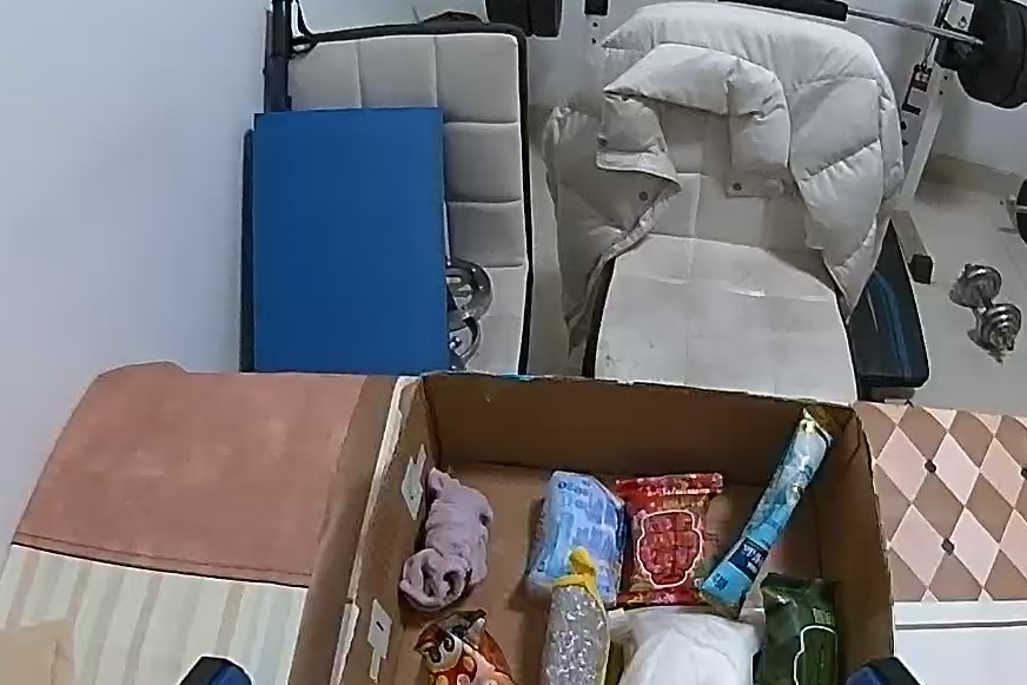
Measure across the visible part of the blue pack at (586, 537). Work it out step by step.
Actual size ≈ 6.7 cm
Edge pixels: (537, 527), (623, 545)
Size in the image = √((623 - 537)² + (545 - 527)²) = 88 px
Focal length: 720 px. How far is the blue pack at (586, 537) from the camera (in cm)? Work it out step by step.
Depth = focal length · actual size / size in the image = 720 · 6.7 / 88 = 54.8 cm
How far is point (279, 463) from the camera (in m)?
0.619
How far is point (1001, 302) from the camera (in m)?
1.665
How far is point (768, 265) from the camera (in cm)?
121.8
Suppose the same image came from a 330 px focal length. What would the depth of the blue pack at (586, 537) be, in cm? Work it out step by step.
Depth = focal length · actual size / size in the image = 330 · 6.7 / 88 = 25.1 cm
